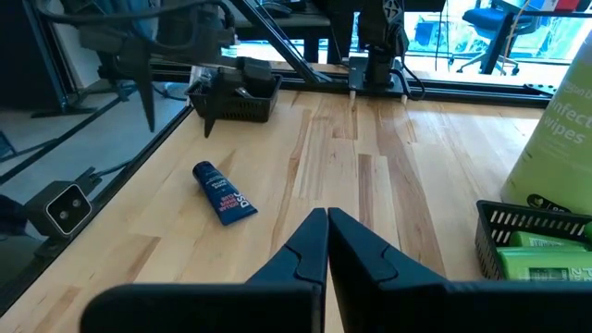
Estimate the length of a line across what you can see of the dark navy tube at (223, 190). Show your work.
Physical span ~ 3.4 cm
Opposite edges: (211, 203), (231, 184)
Apparent span = sqrt((231 - 211)**2 + (203 - 184)**2) = 28 px
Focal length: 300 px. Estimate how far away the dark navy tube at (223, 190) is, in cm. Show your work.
Distance from the camera = focal length * physical span / apparent span = 300 * 3.4 / 28 = 36.4 cm
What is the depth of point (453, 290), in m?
0.04
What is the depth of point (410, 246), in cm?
33.3
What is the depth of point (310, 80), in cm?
64.7
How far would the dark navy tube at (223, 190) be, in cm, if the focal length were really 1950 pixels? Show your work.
Distance from the camera = focal length * physical span / apparent span = 1950 * 3.4 / 28 = 236.8 cm
